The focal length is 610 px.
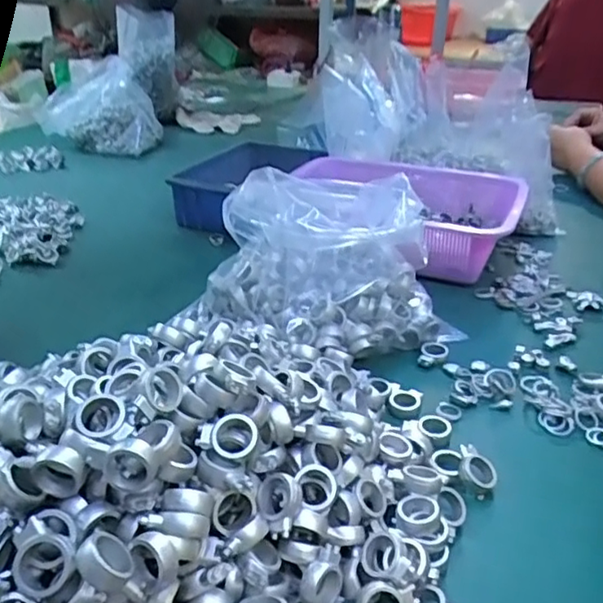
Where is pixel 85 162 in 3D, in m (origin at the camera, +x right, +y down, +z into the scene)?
(-0.398, -0.256, 1.119)

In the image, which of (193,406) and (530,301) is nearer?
(193,406)

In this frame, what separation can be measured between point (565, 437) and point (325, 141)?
66.6cm

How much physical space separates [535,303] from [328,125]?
461mm

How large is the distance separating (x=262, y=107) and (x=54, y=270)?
0.908 metres

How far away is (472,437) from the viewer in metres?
0.476

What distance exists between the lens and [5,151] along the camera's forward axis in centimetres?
111.8

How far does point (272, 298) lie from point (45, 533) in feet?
1.098

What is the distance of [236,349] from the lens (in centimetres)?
42.8

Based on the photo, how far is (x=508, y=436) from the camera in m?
0.481

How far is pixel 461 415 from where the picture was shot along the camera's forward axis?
1.638 feet

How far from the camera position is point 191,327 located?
472mm

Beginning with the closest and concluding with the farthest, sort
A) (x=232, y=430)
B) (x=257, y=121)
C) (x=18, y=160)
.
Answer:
(x=232, y=430) → (x=18, y=160) → (x=257, y=121)

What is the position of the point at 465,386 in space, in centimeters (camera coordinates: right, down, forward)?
(14.2, 7.4, 52.3)

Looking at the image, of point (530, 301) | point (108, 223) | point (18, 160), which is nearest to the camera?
point (530, 301)

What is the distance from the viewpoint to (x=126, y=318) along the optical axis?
645mm

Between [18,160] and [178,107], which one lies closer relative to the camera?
[18,160]

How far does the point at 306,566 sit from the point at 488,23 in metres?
2.022

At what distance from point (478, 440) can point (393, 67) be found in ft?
2.143

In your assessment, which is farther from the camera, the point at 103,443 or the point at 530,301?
the point at 530,301

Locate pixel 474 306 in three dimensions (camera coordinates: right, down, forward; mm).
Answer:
(189, 6, 661)

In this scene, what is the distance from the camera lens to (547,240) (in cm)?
79.6

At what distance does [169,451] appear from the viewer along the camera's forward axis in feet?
1.027
